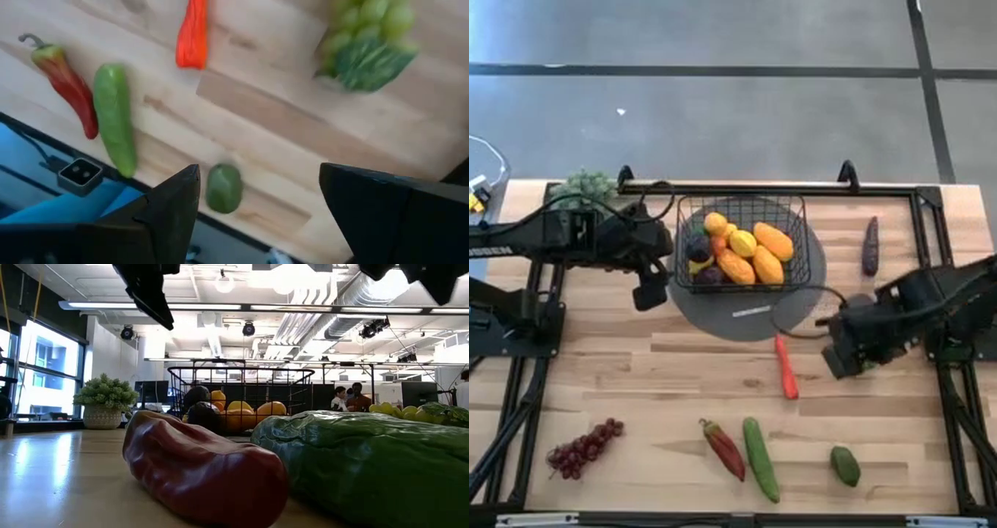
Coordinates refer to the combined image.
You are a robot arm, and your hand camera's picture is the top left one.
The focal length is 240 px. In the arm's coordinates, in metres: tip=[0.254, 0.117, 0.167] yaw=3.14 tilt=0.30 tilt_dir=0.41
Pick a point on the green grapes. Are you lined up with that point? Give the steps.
Green grapes: pixel (366, 40)
Going straight down, the gripper lands at: (292, 77)
Error right in the image ≈ 0.057 m
Error up in the image ≈ 0.046 m
Image right, in the arm's axes = (cos(yaw), sin(yaw)) = (cos(3.14), sin(3.14)) = (-1.000, 0.002)
Image up, in the arm's axes = (-sin(yaw), cos(yaw)) = (-0.002, -1.000)
Move = error right × image right + error up × image up = 0.057 × (-1.000, 0.002) + 0.046 × (-0.002, -1.000) = (-0.057, -0.046) m
Goal = tip + move = (0.254, 0.117) + (-0.057, -0.046) = (0.197, 0.071) m
Distance to move = √((-0.057)² + (-0.046)²) = 0.073 m
Lined up (within 0.02 m)? 0.073 ≥ 0.02, so no
